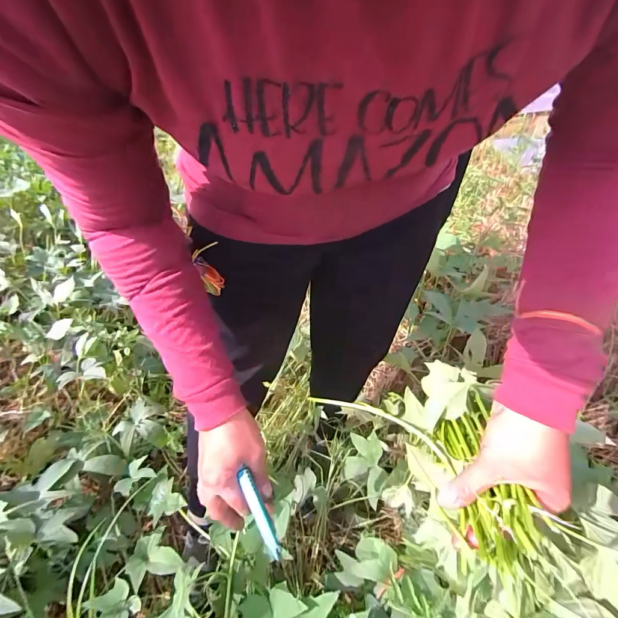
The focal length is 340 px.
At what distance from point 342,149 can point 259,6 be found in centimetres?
9.0

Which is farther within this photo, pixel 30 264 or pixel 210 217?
pixel 30 264

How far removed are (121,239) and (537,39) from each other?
0.348m

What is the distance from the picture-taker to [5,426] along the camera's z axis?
861 millimetres

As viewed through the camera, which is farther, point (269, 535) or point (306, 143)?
point (269, 535)

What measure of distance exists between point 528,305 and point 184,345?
340 mm

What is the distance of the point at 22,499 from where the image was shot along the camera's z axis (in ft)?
2.037

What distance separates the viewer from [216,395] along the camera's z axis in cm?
36.4

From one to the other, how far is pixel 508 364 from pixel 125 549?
79.5cm

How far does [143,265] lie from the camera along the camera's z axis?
1.122 ft

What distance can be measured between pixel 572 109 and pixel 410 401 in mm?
319

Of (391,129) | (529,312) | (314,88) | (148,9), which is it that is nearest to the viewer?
(148,9)

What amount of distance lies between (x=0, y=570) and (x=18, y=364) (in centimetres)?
57.5

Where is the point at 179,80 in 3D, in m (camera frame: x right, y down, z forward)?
(-0.070, -0.124, 0.183)

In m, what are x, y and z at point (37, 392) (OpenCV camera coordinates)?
(-0.734, 0.227, 0.911)

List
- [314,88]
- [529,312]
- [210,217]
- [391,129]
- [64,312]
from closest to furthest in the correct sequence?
1. [314,88]
2. [391,129]
3. [529,312]
4. [210,217]
5. [64,312]

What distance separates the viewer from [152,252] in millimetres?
343

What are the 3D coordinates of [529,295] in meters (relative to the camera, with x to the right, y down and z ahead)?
(0.205, -0.013, 0.312)

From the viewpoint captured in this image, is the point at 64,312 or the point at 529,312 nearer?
the point at 529,312

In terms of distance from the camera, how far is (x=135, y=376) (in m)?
0.964

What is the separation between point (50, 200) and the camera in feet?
4.734

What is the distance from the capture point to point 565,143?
0.300 metres

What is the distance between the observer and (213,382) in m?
0.364
